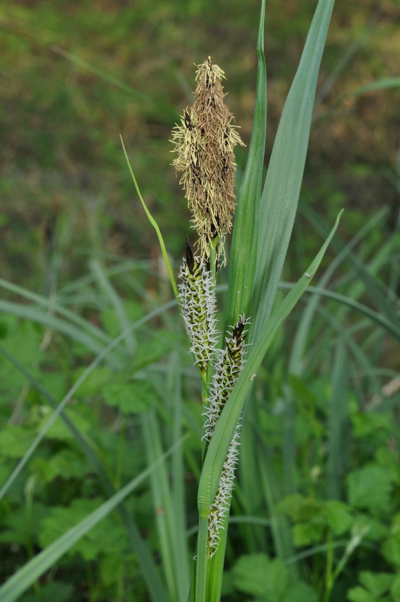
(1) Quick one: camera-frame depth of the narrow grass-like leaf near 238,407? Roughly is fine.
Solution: approximately 7 in
